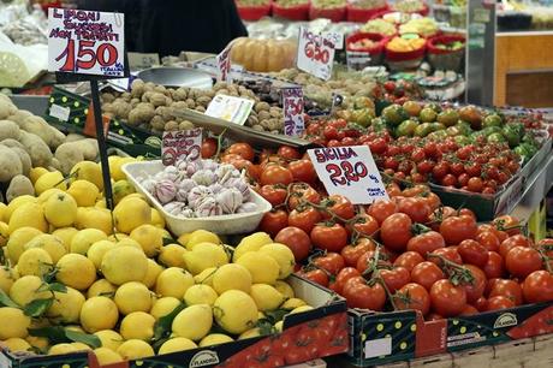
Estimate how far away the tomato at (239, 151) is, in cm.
358.8
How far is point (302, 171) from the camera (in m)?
3.309
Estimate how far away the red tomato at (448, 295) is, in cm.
251.6
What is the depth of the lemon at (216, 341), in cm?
225.2
